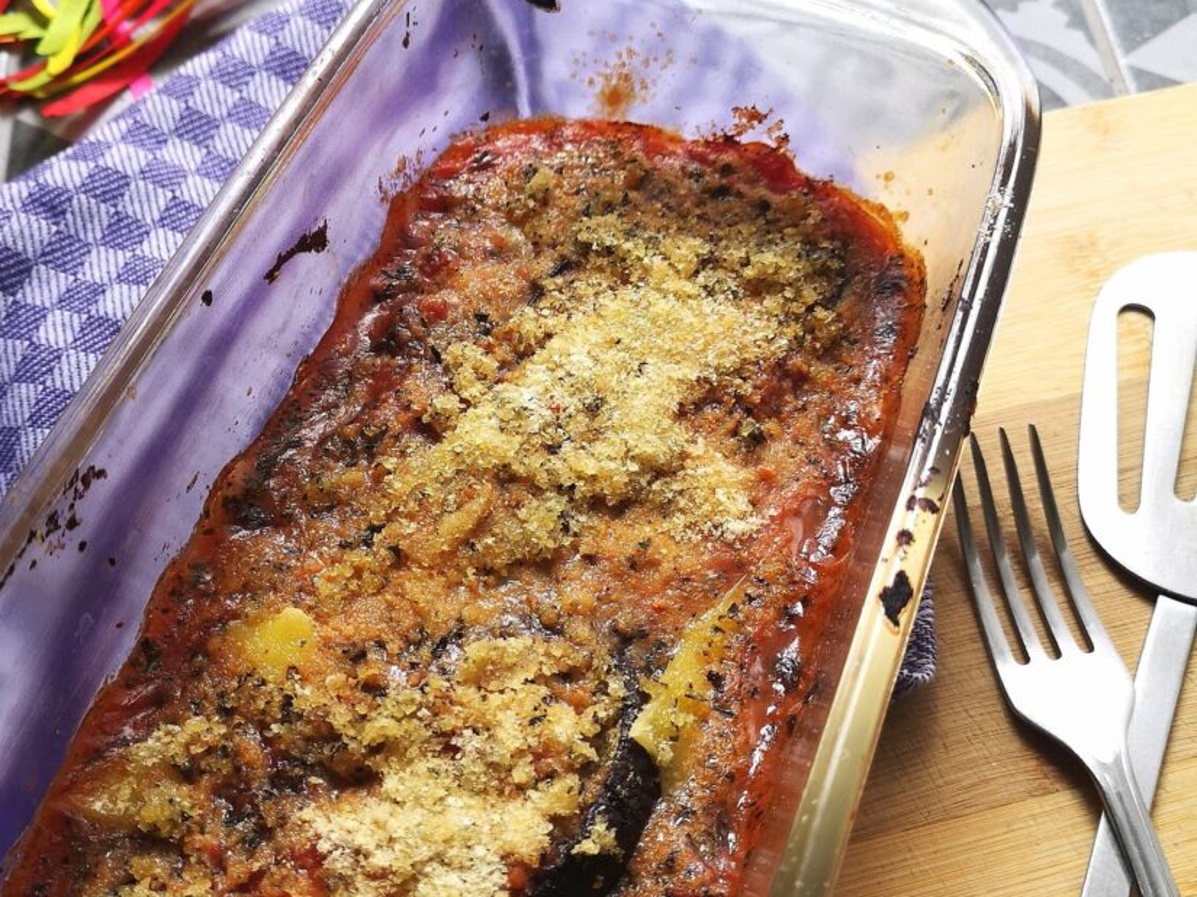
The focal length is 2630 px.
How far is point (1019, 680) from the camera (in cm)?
43.4
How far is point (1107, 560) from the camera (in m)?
0.446
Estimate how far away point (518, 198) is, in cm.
45.7
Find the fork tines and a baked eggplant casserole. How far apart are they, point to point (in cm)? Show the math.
Fork tines: at (1032, 563), depth: about 44.3 cm
Baked eggplant casserole: at (435, 768), depth: about 40.4 cm
Offset across the image: about 10.4 cm
Depth offset = 44.3 - 40.4 = 3.9 cm
Distance = sqrt(offset across the image^2 + depth offset^2) = sqrt(10.4^2 + 3.9^2) = 11.1 cm
